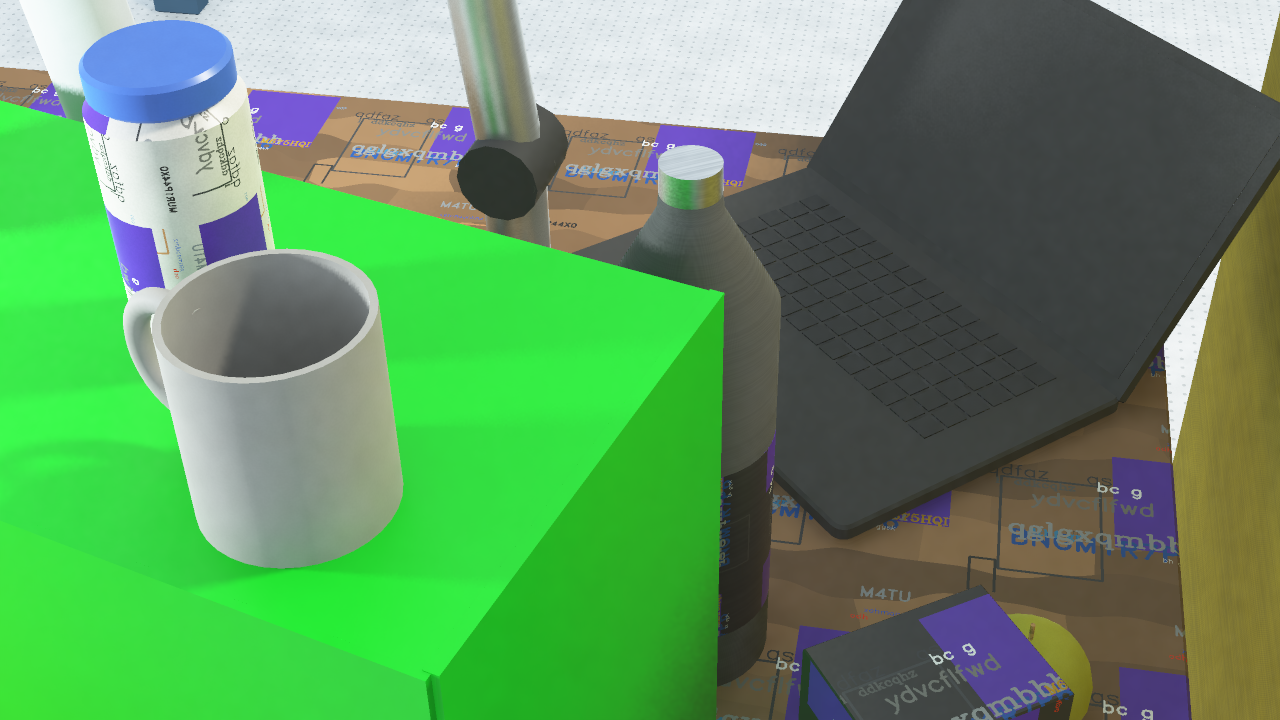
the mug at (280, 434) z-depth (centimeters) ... 58.0
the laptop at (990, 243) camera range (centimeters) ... 120.5
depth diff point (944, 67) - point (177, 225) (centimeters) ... 60.0
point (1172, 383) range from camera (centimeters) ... 212.8
